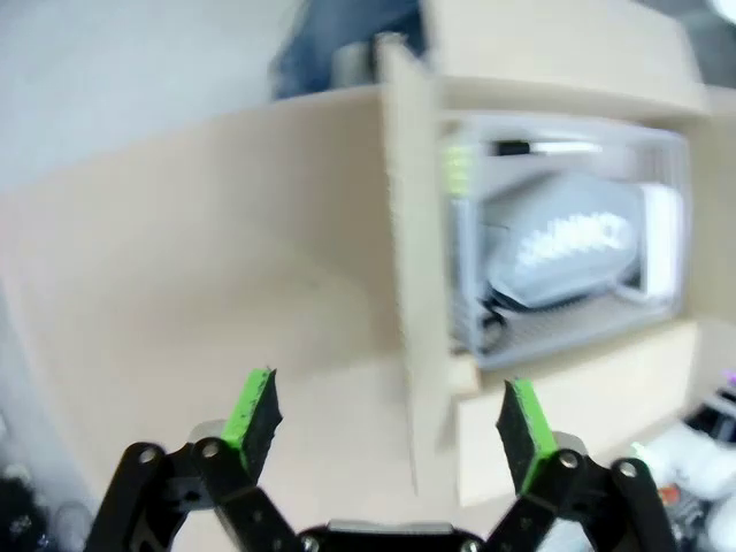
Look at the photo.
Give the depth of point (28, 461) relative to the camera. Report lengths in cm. Roughly 91.8 centimeters from the viewpoint.
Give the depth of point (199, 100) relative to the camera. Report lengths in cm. Roughly 106.2 centimeters from the viewpoint.
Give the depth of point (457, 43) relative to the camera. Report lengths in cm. Roughly 25.9 centimeters from the viewpoint.
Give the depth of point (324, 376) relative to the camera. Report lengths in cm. Roughly 40.2 centimeters from the viewpoint.
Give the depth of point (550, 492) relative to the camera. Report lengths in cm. Roughly 8.2 centimeters from the viewpoint.
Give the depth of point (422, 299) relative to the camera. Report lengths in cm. Roughly 28.3 centimeters from the viewpoint.
